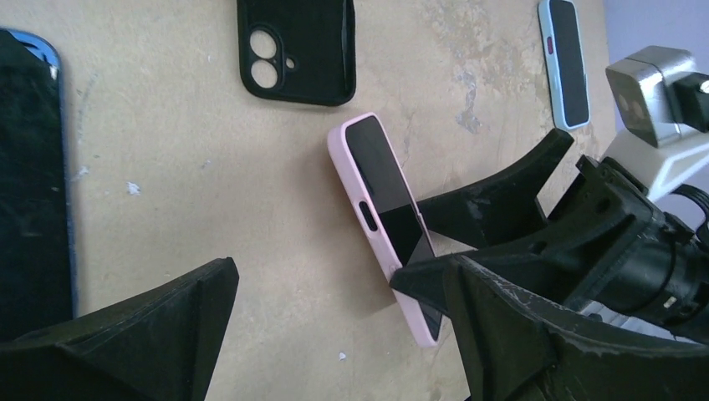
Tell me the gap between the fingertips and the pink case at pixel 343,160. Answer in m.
0.071 meters
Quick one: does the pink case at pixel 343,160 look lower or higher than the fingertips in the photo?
Higher
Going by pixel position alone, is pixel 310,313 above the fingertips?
No
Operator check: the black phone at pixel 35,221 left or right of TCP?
Left
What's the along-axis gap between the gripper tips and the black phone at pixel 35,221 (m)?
0.013 meters
